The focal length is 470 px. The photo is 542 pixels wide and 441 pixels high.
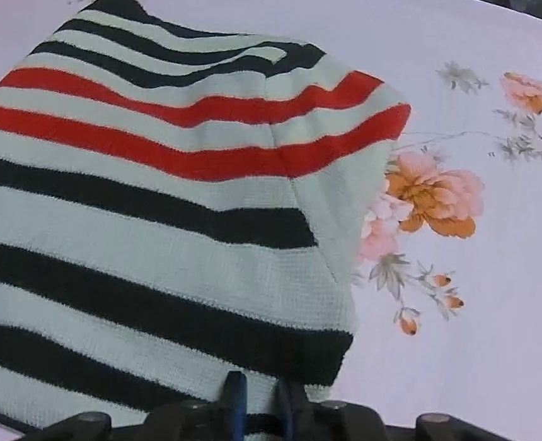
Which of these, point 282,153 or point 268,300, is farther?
point 282,153

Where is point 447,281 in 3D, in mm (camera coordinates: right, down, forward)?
(76, 25, 191)

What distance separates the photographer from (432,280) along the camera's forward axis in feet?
0.627

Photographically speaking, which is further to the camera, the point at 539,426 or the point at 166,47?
the point at 166,47

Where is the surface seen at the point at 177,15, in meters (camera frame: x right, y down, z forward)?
(-0.081, -0.183, 0.381)

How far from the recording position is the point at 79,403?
0.450 ft

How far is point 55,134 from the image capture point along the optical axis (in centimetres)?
21.2

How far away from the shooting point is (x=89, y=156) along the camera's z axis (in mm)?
208

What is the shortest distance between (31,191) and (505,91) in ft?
1.056

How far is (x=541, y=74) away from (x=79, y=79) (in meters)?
0.362

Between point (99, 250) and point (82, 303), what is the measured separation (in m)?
0.024

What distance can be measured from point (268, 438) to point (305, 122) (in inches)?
6.09

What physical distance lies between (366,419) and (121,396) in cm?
8.6

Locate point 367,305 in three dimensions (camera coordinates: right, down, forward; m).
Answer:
(0.039, 0.033, 0.182)

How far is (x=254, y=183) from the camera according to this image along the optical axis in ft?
0.666

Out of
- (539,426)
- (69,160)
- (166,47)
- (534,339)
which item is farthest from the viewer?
(166,47)

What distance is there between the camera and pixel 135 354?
0.150 m

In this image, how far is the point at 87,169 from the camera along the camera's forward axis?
20.3 centimetres

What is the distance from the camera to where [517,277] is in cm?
19.4

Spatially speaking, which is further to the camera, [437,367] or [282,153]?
[282,153]

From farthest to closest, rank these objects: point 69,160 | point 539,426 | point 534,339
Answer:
point 69,160 > point 534,339 > point 539,426

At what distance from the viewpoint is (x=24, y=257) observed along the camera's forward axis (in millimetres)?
171

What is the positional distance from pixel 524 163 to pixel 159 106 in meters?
0.214
